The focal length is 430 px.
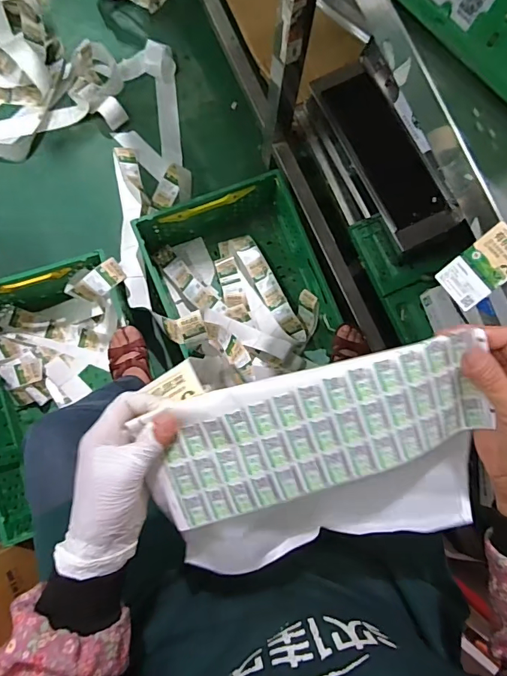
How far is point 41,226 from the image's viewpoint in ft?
4.176

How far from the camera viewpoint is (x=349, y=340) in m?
0.978

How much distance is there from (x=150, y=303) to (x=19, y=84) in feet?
2.488

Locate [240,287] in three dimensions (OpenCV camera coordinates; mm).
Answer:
(-37, -140, 1222)

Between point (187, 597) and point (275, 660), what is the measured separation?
0.189m

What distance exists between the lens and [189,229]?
1.244 meters

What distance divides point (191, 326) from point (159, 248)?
343mm

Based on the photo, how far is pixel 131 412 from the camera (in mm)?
339

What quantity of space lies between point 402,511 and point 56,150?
134.7cm

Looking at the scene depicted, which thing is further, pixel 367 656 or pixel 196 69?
pixel 196 69

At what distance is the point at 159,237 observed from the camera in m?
1.204

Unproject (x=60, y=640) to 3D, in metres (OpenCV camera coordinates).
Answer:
(-0.135, 0.212, 0.288)

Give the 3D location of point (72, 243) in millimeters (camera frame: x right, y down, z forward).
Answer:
(-516, -267, 1253)

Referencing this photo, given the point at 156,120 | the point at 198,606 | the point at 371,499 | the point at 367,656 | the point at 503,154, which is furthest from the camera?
the point at 156,120

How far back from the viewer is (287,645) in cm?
30.8

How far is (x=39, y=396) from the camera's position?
3.742 ft

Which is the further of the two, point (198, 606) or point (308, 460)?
point (198, 606)

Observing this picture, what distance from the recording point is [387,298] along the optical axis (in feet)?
3.463

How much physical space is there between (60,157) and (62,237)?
0.233 m

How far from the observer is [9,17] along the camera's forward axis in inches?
50.31

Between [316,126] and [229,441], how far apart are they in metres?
1.026

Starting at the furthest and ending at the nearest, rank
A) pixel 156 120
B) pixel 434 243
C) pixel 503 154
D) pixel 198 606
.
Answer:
pixel 156 120 > pixel 434 243 > pixel 503 154 > pixel 198 606

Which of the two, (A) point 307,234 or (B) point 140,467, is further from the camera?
(A) point 307,234
